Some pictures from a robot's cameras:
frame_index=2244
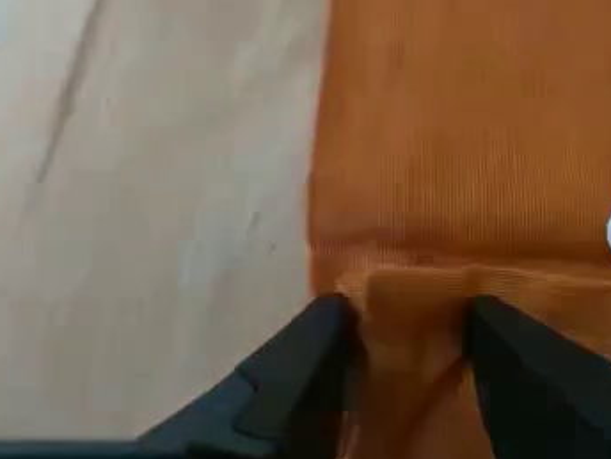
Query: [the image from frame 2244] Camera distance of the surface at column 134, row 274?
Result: 0.116 m
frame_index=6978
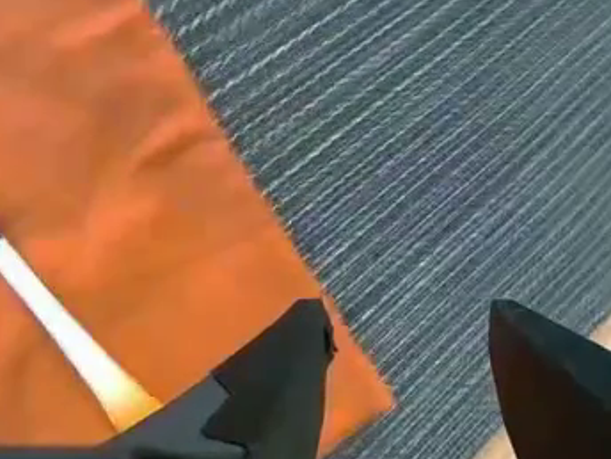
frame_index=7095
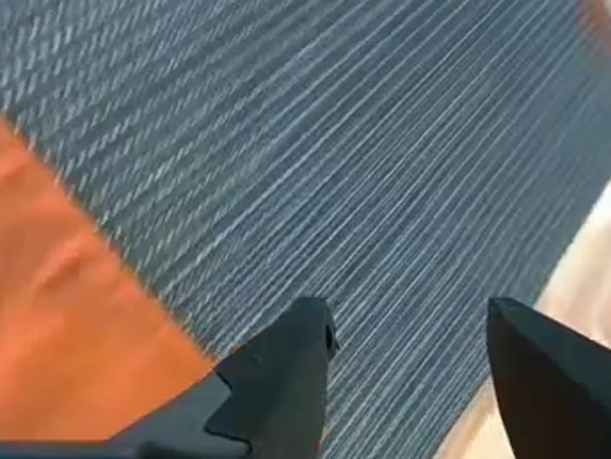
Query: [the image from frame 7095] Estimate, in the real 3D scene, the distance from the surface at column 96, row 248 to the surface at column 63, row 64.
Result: 0.067 m
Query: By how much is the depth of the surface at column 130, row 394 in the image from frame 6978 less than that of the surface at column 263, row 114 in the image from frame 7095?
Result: 0.064 m
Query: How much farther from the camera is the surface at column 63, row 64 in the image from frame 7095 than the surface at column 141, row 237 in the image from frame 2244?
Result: 0.097 m
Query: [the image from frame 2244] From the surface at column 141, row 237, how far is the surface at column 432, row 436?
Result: 0.068 m
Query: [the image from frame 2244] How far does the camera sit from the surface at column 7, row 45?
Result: 0.123 m
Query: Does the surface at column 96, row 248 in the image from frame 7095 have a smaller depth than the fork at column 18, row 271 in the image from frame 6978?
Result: No
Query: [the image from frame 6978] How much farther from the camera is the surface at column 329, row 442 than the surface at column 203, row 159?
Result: 0.040 m
